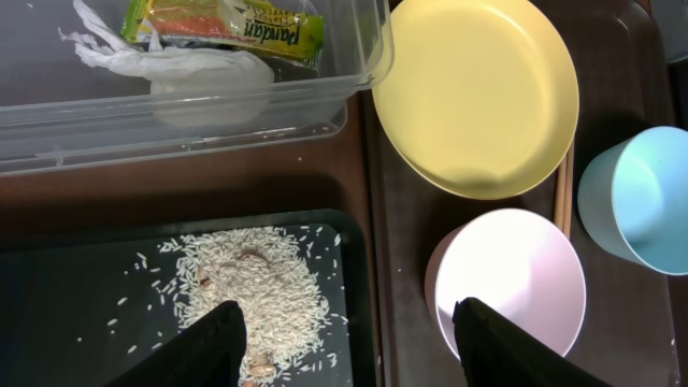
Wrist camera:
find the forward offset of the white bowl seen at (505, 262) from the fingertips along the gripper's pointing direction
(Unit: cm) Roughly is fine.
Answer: About 16 cm, forward only.
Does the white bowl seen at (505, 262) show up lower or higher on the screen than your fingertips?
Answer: In the photo, the white bowl seen at (505, 262) appears higher than the fingertips.
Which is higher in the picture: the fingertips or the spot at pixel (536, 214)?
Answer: The spot at pixel (536, 214) is higher in the picture.
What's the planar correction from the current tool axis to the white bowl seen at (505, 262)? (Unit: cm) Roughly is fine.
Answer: It's 13 cm to the right and 11 cm down in the gripper's frame.
